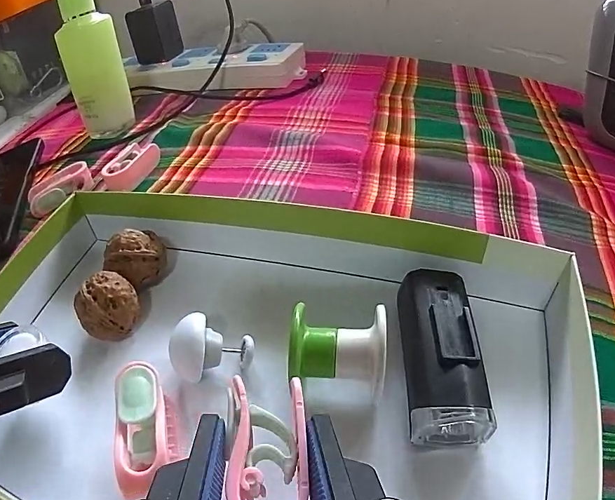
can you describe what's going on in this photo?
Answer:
a gripper is holding a pink clip over a shallow white box with a green strip along its rim, which has walnuts, a spool-like piece, a white knob, another pink clip and a black light-like device in it. the box sits on a bright plaid cloth, with a power strip, a yellow-green bottle and more pink clips behind it.
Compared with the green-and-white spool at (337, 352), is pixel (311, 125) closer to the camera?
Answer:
no
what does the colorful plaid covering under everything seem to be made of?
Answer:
woven fabric
